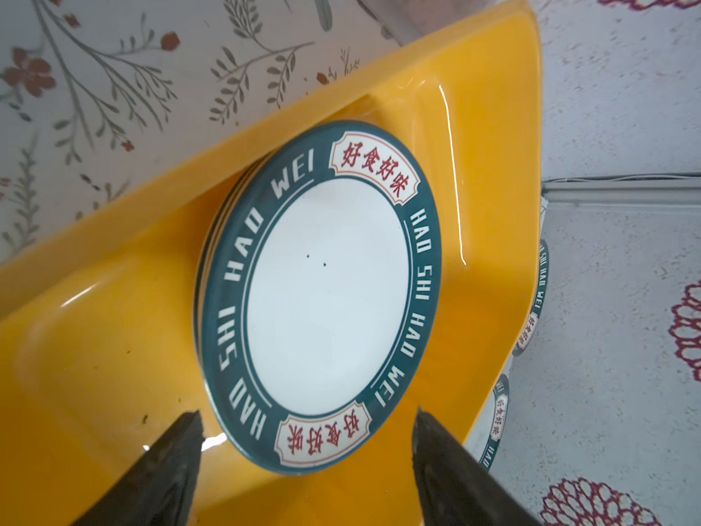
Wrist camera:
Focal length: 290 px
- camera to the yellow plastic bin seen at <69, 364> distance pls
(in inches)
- I'd estimate 4.0 inches.
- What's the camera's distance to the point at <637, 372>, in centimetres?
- The point at <637, 372> sits about 55.2 centimetres away.
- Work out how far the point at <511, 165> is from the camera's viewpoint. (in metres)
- Its depth is about 0.266 metres.
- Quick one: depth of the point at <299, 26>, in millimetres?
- 161 millimetres from the camera.
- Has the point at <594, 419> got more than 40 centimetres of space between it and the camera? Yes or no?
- Yes.
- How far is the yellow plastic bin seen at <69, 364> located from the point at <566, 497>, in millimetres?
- The distance is about 768 millimetres.
